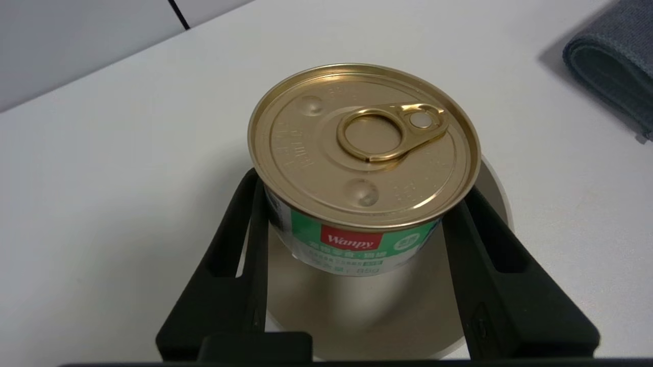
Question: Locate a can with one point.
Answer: <363, 147>

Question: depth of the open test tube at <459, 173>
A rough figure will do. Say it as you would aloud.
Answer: Not in view.

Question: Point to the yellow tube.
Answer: Not visible.

